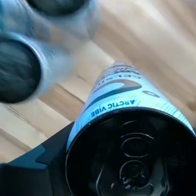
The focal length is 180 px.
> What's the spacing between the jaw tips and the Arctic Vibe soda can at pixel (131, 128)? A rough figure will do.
0.04 metres
